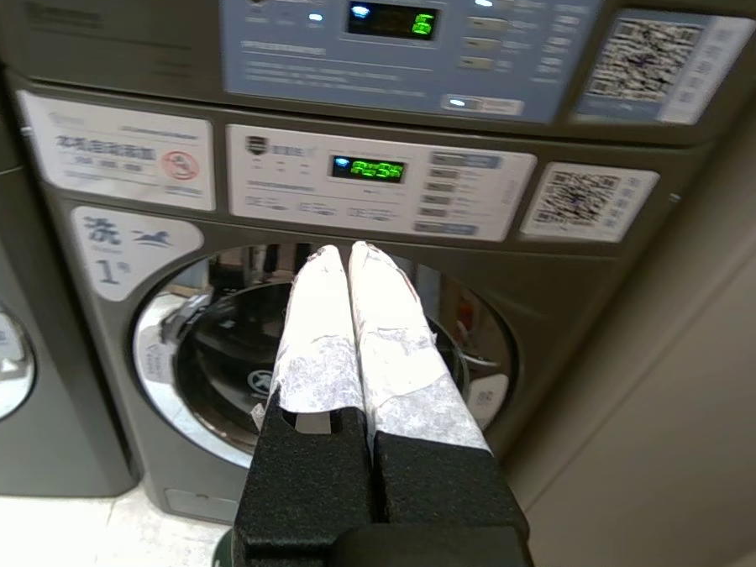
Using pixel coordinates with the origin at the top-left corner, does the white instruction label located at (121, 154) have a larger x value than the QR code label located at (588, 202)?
no
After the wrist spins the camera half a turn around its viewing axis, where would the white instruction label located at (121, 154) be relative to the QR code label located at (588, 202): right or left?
right
